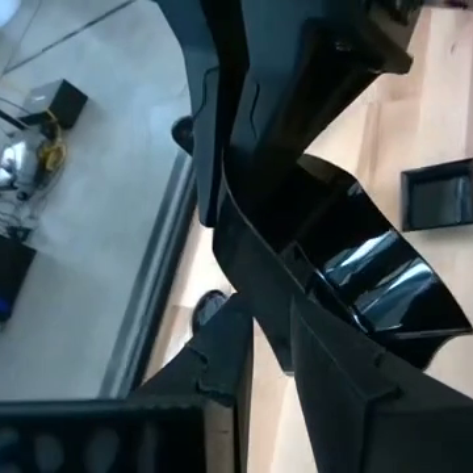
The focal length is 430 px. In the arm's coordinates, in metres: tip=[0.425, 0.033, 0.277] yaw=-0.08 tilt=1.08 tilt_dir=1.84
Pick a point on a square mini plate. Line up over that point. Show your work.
Square mini plate: at (439, 204)
Spot straight below the gripper: (459, 457)
Offset right in the picture ≈ 0.042 m (measured in the arm's xy plane; from this camera angle, the point appears left of the landing spot)
Offset up in the picture ≈ 0.190 m
Picture right, in the arm's axes = (cos(yaw), sin(yaw)) = (cos(-0.08), sin(-0.08)) = (0.997, -0.080)
Picture up, in the arm's axes = (-sin(yaw), cos(yaw)) = (0.080, 0.997)
Move = offset right * picture right + offset up * picture up = 0.042 * (0.997, -0.080) + 0.190 * (0.080, 0.997) = (0.057, 0.186) m
Target = tip + move = (0.425, 0.033) + (0.057, 0.186) = (0.482, 0.219) m
Distance to move = sqrt(0.057^2 + 0.186^2) = 0.195 m
Lined up already (within 0.02 m)? 0.195 >= 0.02, so no
